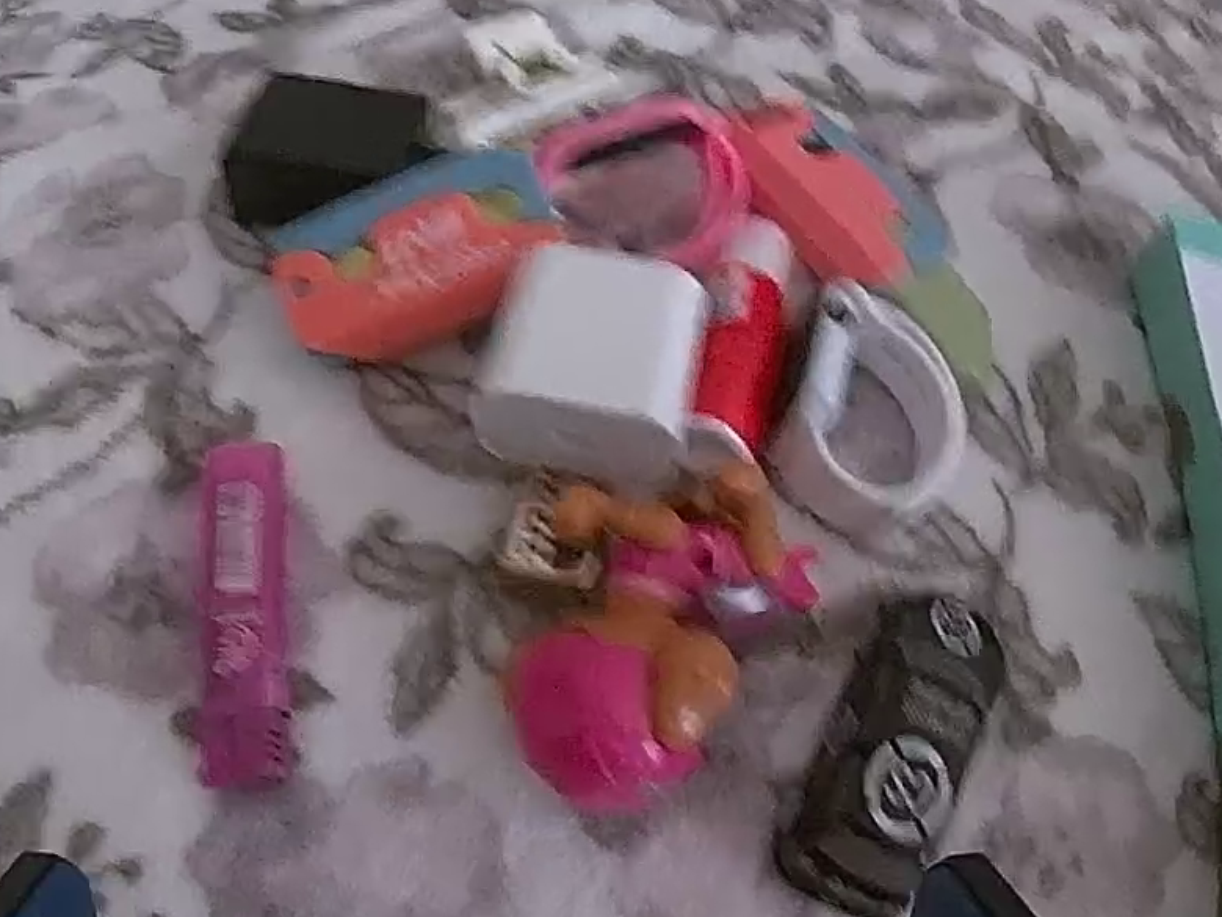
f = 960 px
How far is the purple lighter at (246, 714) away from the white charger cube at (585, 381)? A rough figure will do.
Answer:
Around 10 centimeters.
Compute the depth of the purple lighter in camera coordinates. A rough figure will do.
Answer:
Around 20 centimeters.
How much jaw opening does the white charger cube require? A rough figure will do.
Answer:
Around 4 centimeters.
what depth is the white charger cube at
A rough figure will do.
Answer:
Around 19 centimeters.
